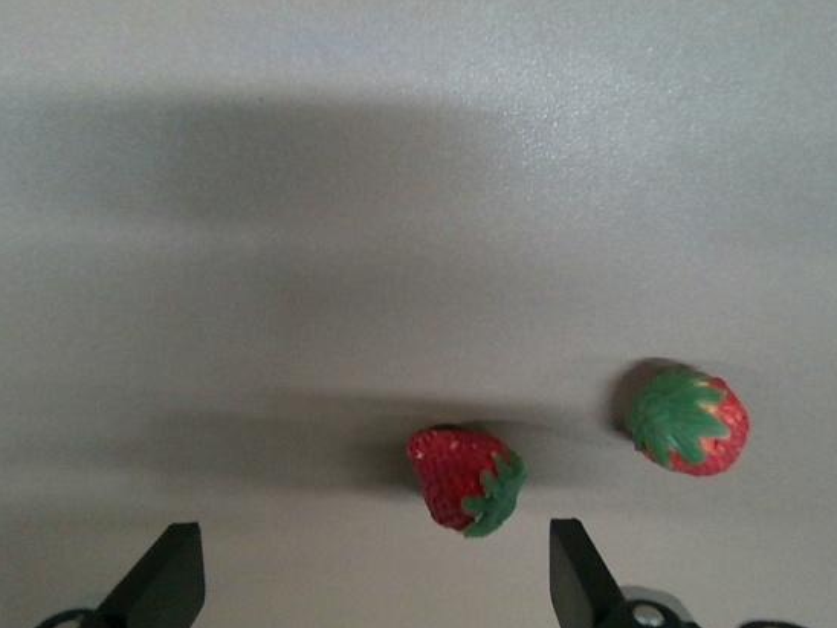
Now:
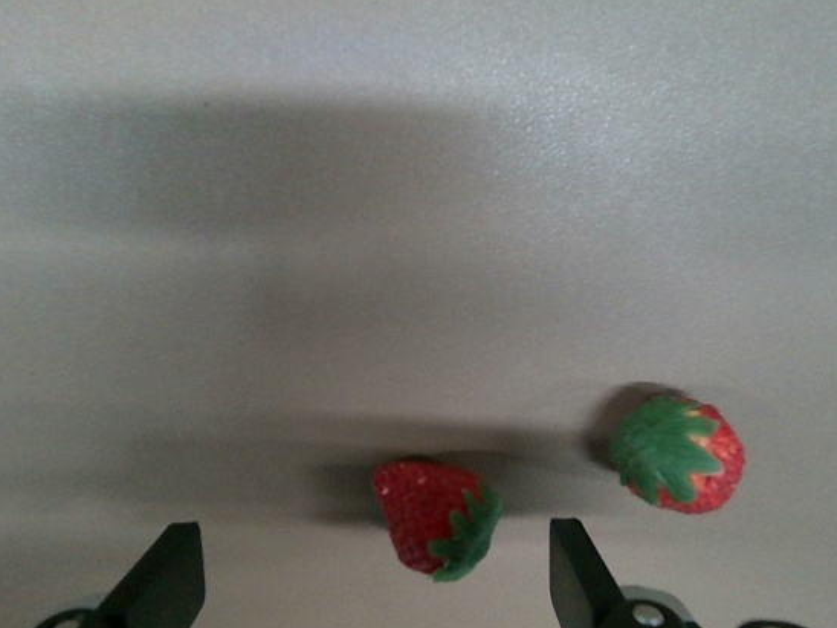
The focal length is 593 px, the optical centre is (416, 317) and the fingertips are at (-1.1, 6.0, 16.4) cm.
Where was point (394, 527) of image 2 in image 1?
[429, 488]
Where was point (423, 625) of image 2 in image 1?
[450, 580]
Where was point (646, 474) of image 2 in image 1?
[660, 438]
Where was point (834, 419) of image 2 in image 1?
[832, 391]
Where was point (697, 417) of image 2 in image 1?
[706, 387]
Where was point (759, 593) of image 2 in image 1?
[762, 561]
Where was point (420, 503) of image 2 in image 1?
[453, 465]
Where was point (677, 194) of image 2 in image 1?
[689, 185]
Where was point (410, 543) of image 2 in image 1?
[444, 501]
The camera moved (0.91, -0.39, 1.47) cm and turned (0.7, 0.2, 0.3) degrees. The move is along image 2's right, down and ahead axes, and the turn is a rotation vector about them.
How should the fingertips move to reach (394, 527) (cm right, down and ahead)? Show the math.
In image 1: (429, 488)
Lens distortion: small
Corrected for the turn = (429, 488) rotated by (-0.7, -0.2, -0.3) degrees = (428, 496)
Shift in x = 428 − 394 = 34 px
Pixels from centre = 428 − 416 = 12 px
Depth = (focal length × move right − pixels from centre × move ahead) / shift = (593 × 0.91 − 12 × 1.47) / 34 = (539.63 − 17.64) / 34 = 521.99 / 34 = 15.4 cm
Right of the camera = (x − centre x) × depth / focal length = (394 − 416) × 15.4 / 593 = -0.6 cm
Down from the camera = (y − centre y) × depth / focal length = (527 − 317) × 15.4 / 593 = 5.5 cm
Offset = (right, down, depth) − fingertips = (-0.6, 5.5, 15.4) − (-1.1, 6.0, 16.4) = (0.5, -0.5, -1.0) cm
If I closed now, would that point be between the fingertips? yes
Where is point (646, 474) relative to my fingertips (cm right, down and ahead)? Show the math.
In image 1: (660, 438)
Lens distortion: small
Corrected for the turn = (660, 438) rotated by (-0.7, -0.2, -0.3) degrees = (659, 444)
Shift in y = 444 − 474 = -30 px
Pixels from centre = 444 − 317 = 127 px
Depth = (focal length × move down − pixels from centre × move ahead) / shift = (593 × (-0.39) − 127 × 1.47) / (-30) = (-231.27 − 186.69) / (-30) = -417.96 / (-30) = 13.9 cm
Right of the camera = (x − centre x) × depth / focal length = (646 − 416) × 13.9 / 593 = 5.4 cm
Down from the camera = (y − centre y) × depth / focal length = (474 − 317) × 13.9 / 593 = 3.7 cm
Offset = (right, down, depth) − fingertips = (5.4, 3.7, 13.9) − (-1.1, 6.0, 16.4) = (6.5, -2.3, -2.5) cm
If I closed now, would that point be between the fingertips? no
